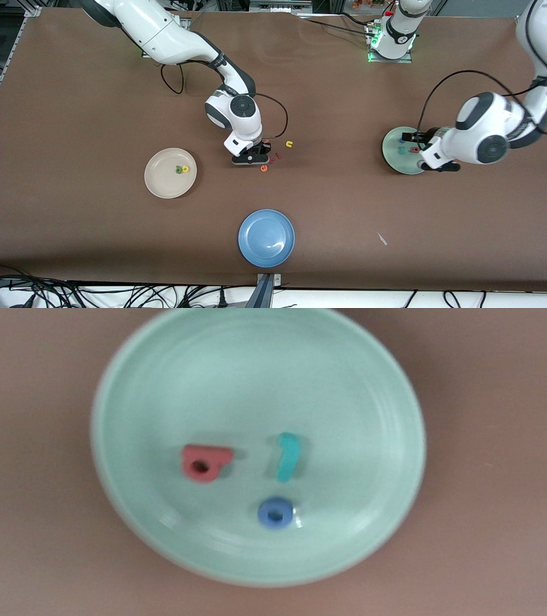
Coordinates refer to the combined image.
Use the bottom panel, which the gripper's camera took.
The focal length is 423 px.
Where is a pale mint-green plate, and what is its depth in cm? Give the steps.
Location: (157, 364)
Endpoints: (92, 439), (425, 439)
Span in pixels = 425 − 92 = 333 px
True span ≈ 19.6 cm
Distance = focal length × true span / span in pixels = 423 × 19.6 / 333 = 24.9 cm
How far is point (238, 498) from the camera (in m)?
0.295
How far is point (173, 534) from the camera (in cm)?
29.7
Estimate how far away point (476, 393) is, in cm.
26.3
